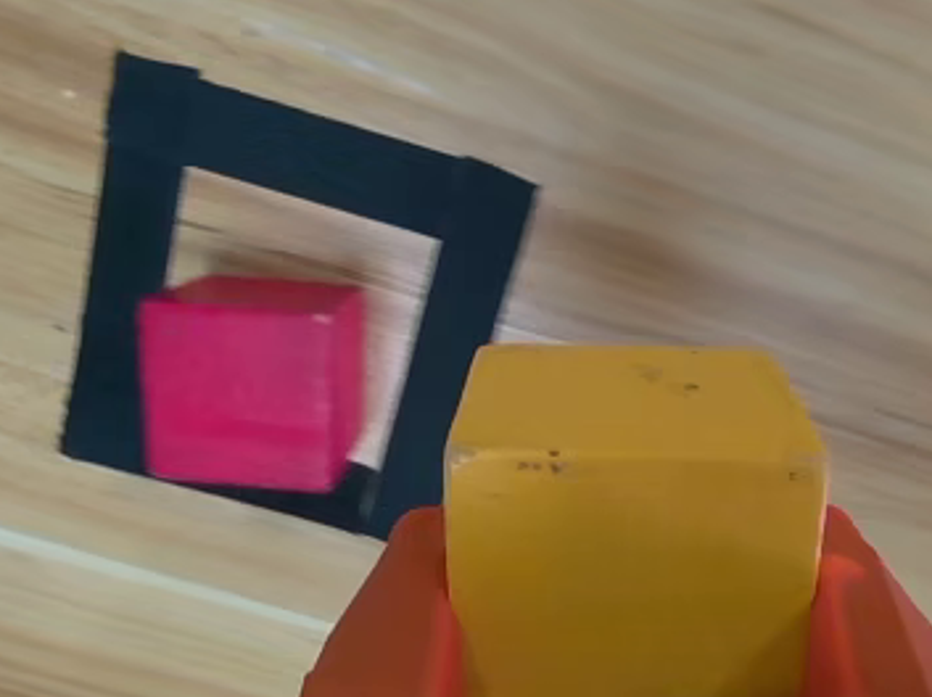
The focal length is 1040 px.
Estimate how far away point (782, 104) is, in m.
0.24
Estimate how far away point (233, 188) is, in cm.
24.9
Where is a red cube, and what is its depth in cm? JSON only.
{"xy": [254, 381], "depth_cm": 22.4}
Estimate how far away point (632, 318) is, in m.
0.26
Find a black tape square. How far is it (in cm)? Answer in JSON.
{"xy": [146, 175], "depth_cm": 24.8}
